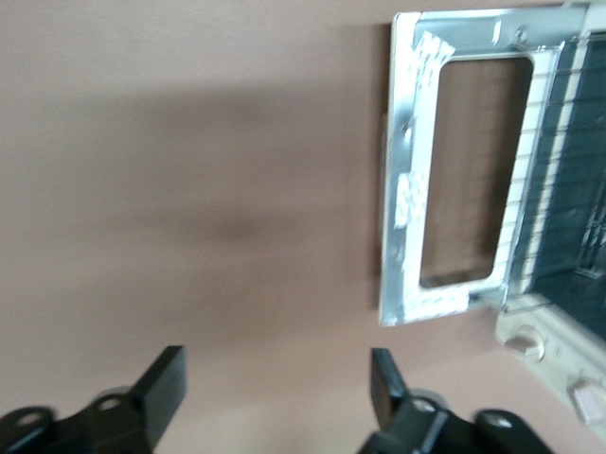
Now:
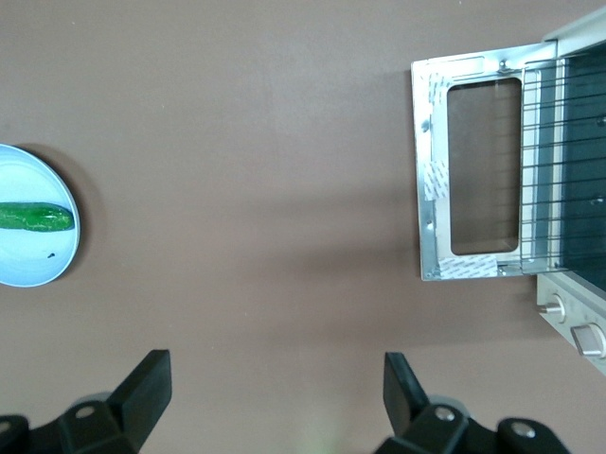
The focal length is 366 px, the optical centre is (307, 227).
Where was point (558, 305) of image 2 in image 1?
[536, 342]
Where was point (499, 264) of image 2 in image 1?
[470, 296]
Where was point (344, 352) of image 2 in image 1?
[274, 409]
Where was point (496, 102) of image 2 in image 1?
[485, 86]
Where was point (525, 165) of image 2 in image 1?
[514, 178]
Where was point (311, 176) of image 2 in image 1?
[222, 190]
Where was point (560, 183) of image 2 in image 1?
[548, 203]
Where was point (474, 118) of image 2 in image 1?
[456, 107]
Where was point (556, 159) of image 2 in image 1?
[550, 173]
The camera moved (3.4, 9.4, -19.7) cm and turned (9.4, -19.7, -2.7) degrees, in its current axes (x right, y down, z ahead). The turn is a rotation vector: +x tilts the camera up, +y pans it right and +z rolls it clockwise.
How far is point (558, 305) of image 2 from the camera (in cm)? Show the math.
Match in image 1: (536, 342)
Lens distortion: small
Corrected for the turn = (536, 342) rotated by (-9.4, 19.7, 2.7) degrees = (798, 495)
Disparity in x = 798 - 558 = 240 px
Pixels from centre = 798 - 307 = 491 px
Depth = (focal length * move right - pixels from centre * move ahead) / disparity = (366 * 3.4 - 491 * (-19.7)) / 240 = (1244.4 - (-9672.7)) / 240 = 10917.1 / 240 = 45.5 cm
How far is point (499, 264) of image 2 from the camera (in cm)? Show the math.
Match in image 1: (470, 296)
Lens distortion: small
Corrected for the turn = (470, 296) rotated by (-9.4, 19.7, 2.7) degrees = (667, 404)
Disparity in x = 667 - 499 = 168 px
Pixels from centre = 667 - 307 = 360 px
Depth = (focal length * move right - pixels from centre * move ahead) / disparity = (366 * 3.4 - 360 * (-19.7)) / 168 = (1244.4 - (-7092)) / 168 = 8336.4 / 168 = 49.6 cm
